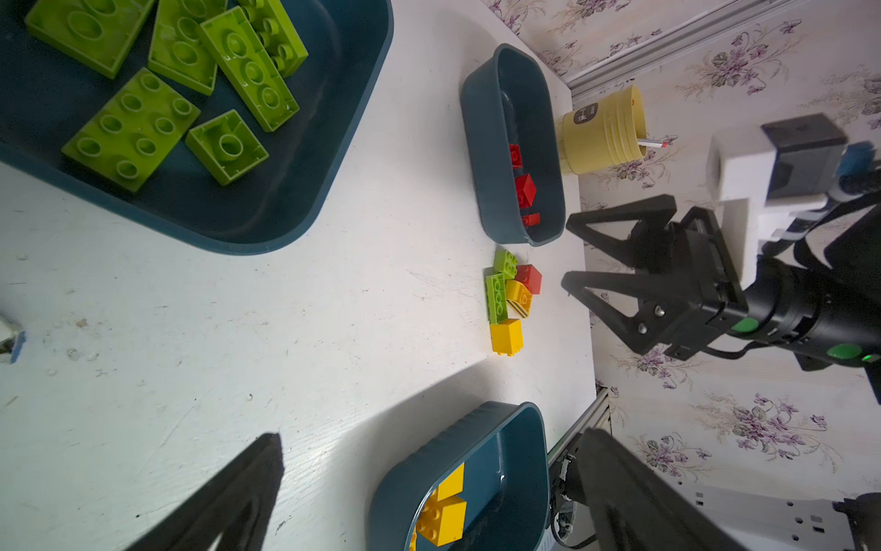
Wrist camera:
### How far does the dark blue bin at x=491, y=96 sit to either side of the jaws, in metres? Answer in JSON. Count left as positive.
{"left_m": -0.073}

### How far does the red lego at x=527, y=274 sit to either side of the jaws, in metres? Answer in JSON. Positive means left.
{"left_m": -0.149}

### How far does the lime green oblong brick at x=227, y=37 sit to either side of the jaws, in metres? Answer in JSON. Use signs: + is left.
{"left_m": 0.130}

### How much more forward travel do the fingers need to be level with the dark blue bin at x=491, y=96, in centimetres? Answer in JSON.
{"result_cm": 35.8}

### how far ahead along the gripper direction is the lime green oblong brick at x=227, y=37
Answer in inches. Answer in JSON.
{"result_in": 7.1}

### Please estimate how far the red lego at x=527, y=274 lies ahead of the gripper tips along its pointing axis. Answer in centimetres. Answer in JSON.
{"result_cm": 36.1}

